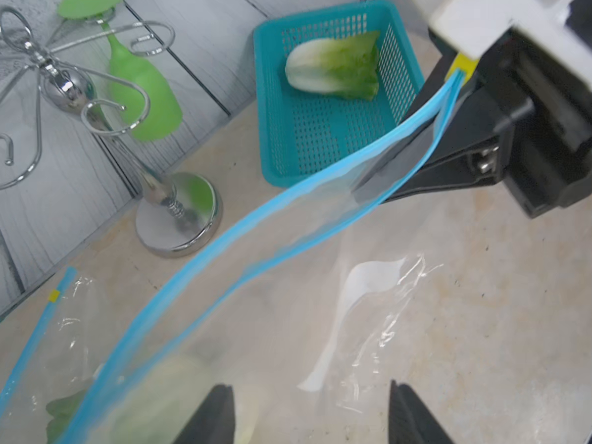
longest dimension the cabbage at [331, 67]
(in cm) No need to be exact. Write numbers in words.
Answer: Sixteen centimetres.
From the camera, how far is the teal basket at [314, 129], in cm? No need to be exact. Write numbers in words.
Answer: Sixty centimetres.
